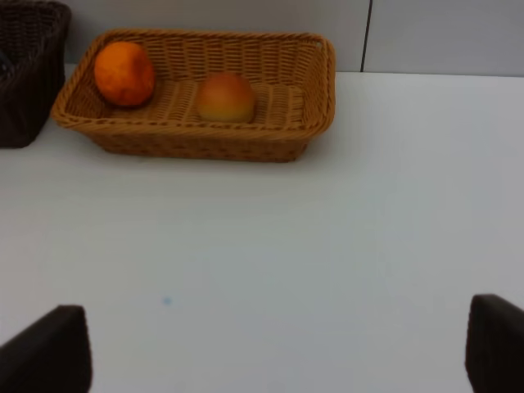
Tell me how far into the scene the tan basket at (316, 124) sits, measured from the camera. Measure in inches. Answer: approx. 19.2 in
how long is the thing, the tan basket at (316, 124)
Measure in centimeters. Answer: approx. 29.3 cm
